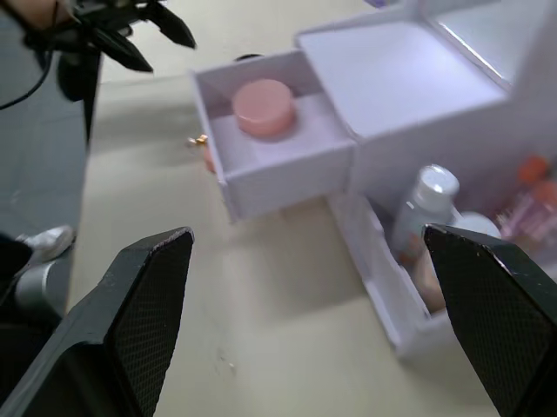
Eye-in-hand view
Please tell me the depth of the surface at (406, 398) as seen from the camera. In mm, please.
238 mm.
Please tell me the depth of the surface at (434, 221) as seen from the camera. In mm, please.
218 mm.
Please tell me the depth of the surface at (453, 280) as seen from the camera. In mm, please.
89 mm.
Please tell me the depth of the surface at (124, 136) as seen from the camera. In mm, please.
425 mm.
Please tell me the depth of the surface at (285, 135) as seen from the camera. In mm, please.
300 mm.
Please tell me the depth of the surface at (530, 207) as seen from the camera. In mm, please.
261 mm.
